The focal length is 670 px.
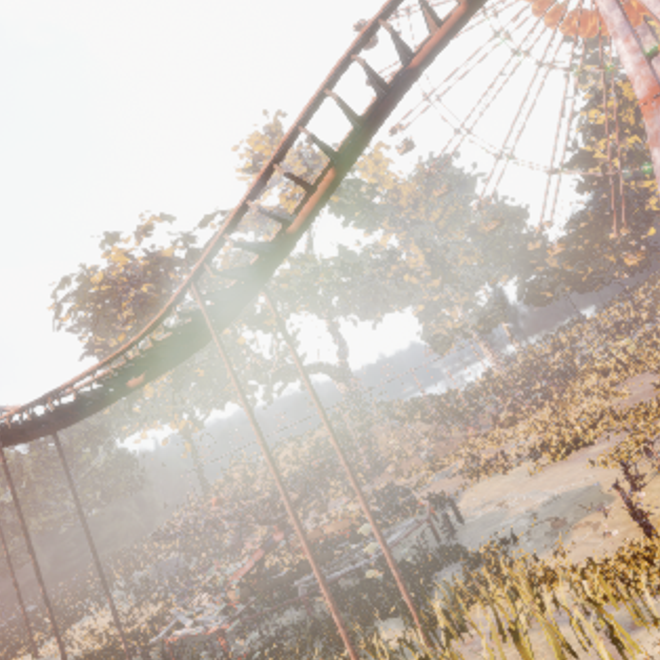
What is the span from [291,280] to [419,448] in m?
20.0

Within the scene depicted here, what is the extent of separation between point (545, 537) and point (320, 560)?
8.32 meters

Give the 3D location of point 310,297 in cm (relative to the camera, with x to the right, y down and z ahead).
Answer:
(-227, -335, 6132)

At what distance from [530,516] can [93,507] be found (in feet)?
217

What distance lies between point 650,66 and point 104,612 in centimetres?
4910

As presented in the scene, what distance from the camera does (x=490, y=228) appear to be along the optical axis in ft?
197

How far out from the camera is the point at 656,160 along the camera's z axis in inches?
1909

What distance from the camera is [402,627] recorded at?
2014cm

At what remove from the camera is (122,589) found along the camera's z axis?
47.0m

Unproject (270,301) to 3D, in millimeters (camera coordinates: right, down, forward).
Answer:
(-1642, -826, 17168)

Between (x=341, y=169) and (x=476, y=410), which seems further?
(x=476, y=410)

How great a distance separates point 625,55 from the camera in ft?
159

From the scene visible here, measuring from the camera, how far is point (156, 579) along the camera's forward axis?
49996mm

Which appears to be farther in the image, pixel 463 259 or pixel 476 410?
pixel 463 259

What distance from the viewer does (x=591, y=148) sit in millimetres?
62975

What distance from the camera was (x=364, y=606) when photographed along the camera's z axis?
22.4 metres

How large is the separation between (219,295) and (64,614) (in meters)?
37.5

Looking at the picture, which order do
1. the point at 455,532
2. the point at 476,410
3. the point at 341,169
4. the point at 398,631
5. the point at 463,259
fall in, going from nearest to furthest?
1. the point at 341,169
2. the point at 398,631
3. the point at 455,532
4. the point at 476,410
5. the point at 463,259

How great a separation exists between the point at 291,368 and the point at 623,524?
43561mm

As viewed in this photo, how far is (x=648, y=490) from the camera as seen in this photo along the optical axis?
22368 millimetres

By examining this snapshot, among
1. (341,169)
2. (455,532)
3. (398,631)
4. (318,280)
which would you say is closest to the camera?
(341,169)

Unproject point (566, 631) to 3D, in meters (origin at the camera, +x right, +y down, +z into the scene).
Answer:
(4.20, 5.46, 14.76)

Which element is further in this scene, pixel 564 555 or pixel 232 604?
pixel 232 604
